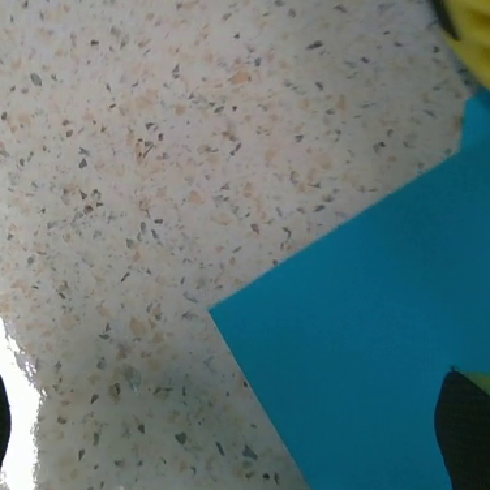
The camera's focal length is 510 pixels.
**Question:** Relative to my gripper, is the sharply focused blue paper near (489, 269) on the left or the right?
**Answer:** Right, that's it.

